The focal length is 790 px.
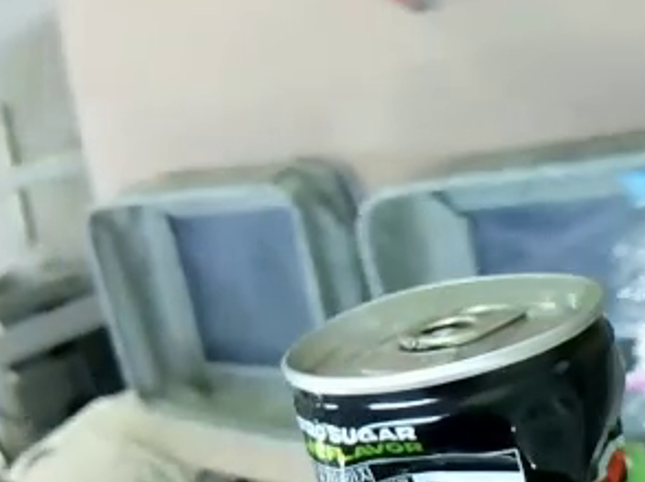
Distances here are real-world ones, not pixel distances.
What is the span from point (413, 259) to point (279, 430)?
0.724ft

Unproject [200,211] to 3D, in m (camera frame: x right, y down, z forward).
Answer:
(-0.117, -0.029, 0.766)

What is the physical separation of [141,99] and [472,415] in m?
0.742

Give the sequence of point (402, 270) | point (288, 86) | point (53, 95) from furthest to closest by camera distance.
point (53, 95)
point (288, 86)
point (402, 270)

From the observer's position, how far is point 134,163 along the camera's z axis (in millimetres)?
831

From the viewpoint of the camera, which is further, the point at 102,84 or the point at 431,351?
the point at 102,84

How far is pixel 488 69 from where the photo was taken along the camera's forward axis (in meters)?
0.542

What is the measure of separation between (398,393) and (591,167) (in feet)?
1.162

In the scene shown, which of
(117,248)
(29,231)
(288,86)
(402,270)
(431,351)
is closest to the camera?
(431,351)

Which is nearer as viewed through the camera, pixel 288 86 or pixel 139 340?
pixel 288 86

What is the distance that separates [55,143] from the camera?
8.651ft

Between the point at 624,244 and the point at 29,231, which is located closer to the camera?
the point at 624,244

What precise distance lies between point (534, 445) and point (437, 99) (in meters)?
0.493

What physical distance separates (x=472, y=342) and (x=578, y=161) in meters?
0.352

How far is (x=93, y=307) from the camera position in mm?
1926

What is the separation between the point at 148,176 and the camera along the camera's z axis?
32.37 inches

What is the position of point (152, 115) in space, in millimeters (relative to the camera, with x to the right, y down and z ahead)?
(-172, -126, 793)

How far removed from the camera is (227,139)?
730mm

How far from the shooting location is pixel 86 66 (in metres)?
0.847

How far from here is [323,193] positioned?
0.618 metres

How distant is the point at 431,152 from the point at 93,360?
1.595 m

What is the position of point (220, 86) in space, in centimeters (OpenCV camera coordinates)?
(-9.4, -13.9, 71.9)

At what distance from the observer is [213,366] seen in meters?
0.830
